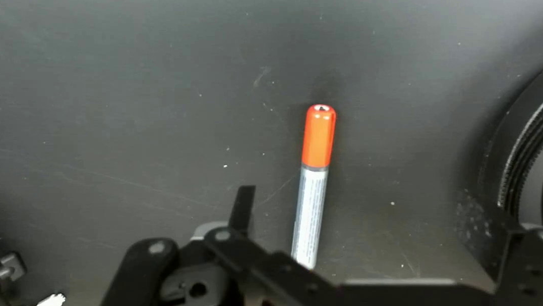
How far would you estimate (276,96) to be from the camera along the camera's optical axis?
232mm

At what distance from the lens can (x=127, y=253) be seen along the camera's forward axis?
0.351 ft

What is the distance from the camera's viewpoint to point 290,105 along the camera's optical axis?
234mm

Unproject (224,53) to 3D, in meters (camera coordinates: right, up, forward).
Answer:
(-0.028, 0.059, 0.224)

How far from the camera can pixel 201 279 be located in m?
0.113

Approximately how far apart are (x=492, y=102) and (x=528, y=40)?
0.039 metres

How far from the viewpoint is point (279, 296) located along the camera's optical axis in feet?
0.273

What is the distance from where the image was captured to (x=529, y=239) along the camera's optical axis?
0.362 feet

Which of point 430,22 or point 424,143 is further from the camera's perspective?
point 424,143

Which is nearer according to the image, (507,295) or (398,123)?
(507,295)

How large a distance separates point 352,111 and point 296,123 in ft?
0.118

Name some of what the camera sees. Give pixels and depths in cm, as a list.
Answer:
- marker (311,197): 24.5 cm

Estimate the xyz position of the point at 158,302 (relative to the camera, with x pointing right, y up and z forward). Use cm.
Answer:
(-2.7, -3.6, 9.0)

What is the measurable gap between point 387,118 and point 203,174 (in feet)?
0.427

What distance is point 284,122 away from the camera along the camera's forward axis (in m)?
0.240

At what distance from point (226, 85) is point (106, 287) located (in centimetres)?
20.8

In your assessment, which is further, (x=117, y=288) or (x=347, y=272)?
(x=347, y=272)

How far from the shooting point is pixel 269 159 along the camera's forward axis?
25.2cm
